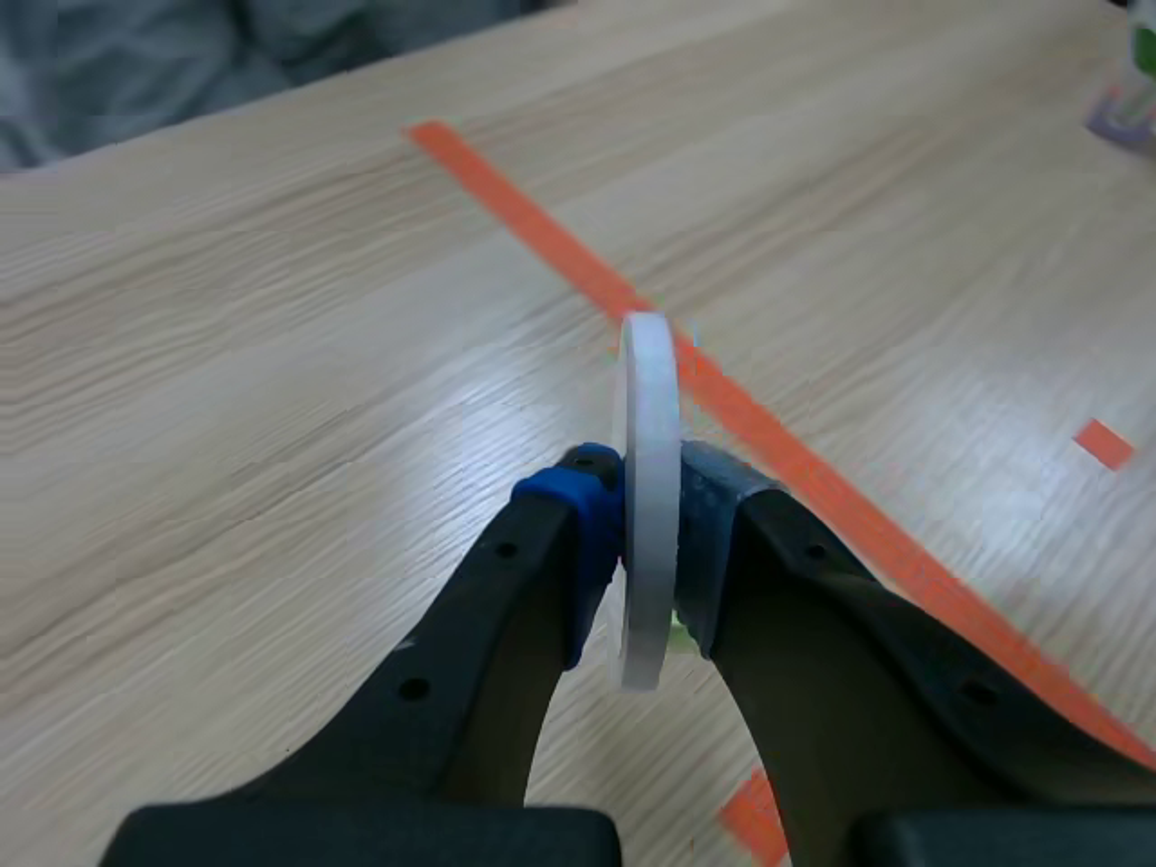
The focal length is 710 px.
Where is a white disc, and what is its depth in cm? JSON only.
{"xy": [647, 400], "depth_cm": 10.8}
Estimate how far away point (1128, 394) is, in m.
0.31
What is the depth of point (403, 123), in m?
0.36
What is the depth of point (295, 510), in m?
0.24
